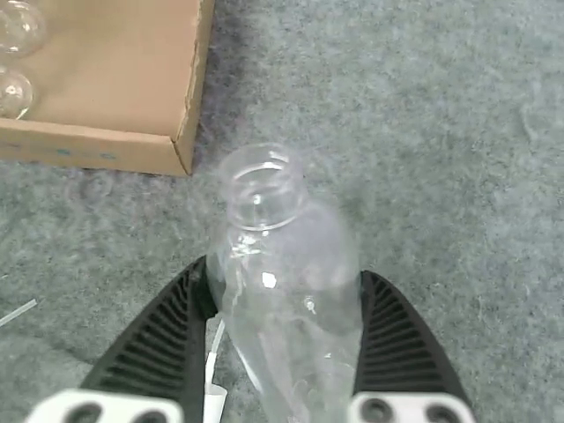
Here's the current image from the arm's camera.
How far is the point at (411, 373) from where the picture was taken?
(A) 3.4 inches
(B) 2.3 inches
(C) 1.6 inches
A
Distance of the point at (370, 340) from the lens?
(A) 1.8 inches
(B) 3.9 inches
B
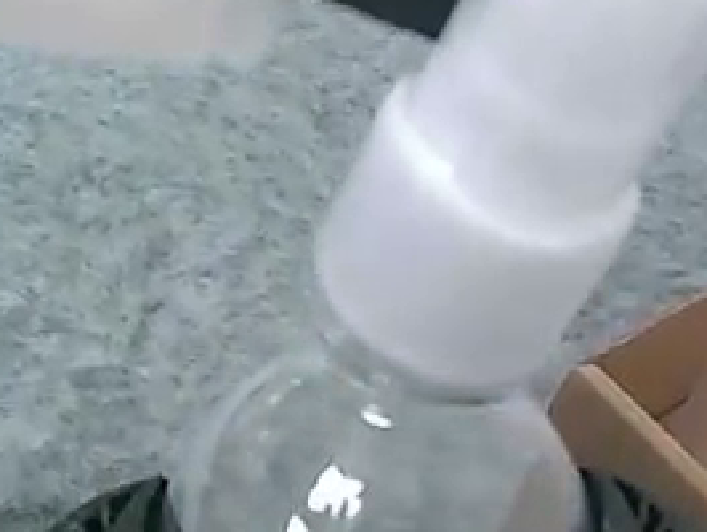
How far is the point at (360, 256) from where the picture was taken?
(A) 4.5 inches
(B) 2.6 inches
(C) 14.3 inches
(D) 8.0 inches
A
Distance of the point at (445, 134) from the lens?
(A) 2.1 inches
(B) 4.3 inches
B
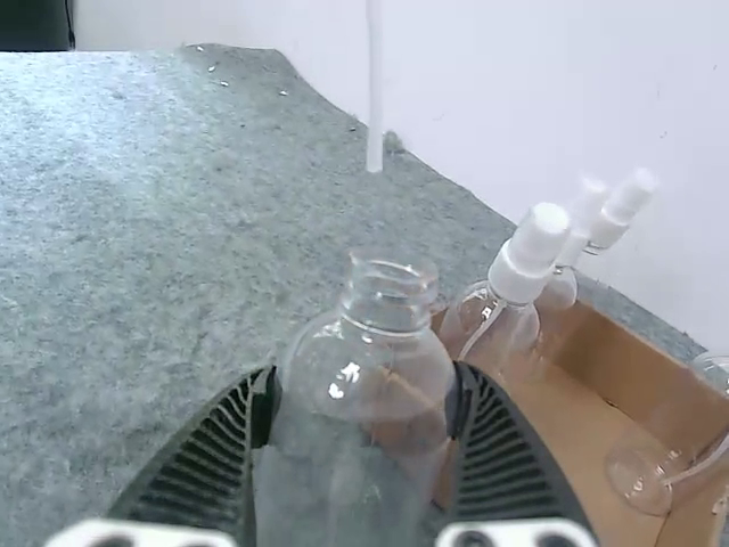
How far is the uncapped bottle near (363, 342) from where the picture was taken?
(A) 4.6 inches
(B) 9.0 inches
A
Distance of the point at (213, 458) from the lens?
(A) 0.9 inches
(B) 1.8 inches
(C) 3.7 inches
C
